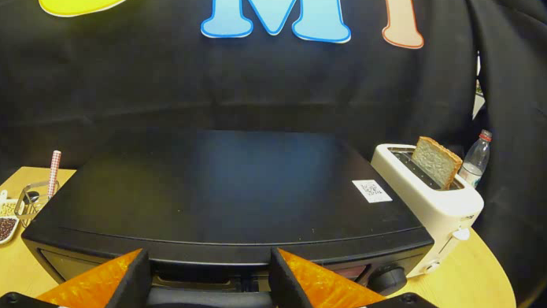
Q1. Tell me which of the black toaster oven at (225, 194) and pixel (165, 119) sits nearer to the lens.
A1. The black toaster oven at (225, 194).

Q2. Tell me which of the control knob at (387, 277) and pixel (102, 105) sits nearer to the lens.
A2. The control knob at (387, 277).

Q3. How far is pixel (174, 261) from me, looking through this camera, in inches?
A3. 4.8 in.

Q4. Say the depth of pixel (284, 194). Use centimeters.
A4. 20.0 cm.

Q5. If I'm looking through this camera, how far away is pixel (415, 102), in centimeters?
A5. 67.6 cm.

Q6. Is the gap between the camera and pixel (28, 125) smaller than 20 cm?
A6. No.

